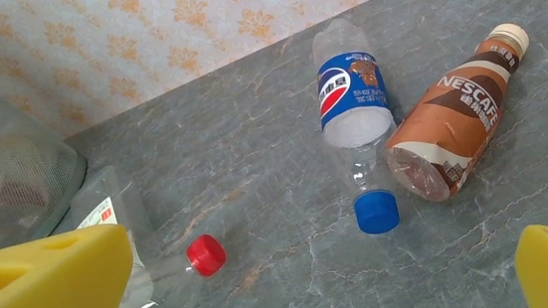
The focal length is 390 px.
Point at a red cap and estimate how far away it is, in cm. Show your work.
Position in the image: (206, 254)
Endpoints: (192, 241), (219, 268)
Apparent span = √((219 − 192)² + (268 − 241)²) = 38 px
Physical span ≈ 3.2 cm
Distance from the camera = focal length × physical span / apparent span = 390 × 3.2 / 38 = 32.8 cm
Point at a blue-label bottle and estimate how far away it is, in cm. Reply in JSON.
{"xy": [350, 95], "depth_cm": 33.5}
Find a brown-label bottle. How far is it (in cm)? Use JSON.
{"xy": [459, 122], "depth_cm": 26.1}
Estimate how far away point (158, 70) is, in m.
0.638
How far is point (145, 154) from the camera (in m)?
0.555
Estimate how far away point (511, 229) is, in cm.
25.4
